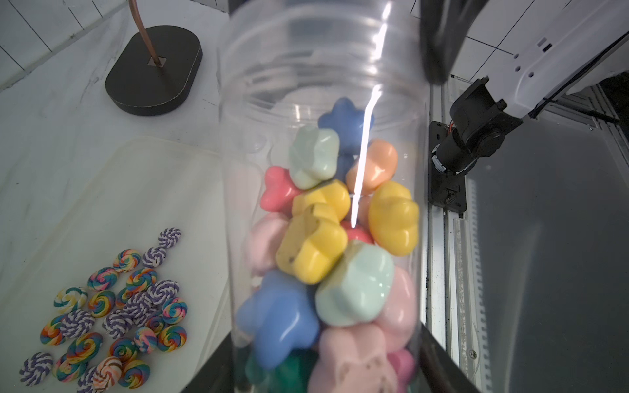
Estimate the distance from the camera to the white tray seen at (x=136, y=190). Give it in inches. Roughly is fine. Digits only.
12
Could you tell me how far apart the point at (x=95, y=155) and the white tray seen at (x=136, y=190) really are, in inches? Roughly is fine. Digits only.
3
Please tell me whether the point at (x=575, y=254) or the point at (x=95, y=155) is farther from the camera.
point at (x=575, y=254)
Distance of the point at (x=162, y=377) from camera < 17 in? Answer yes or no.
yes
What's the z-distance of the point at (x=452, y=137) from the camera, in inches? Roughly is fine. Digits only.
15
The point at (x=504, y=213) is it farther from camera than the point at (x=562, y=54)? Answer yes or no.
yes
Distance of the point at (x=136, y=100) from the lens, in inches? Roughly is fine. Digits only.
14
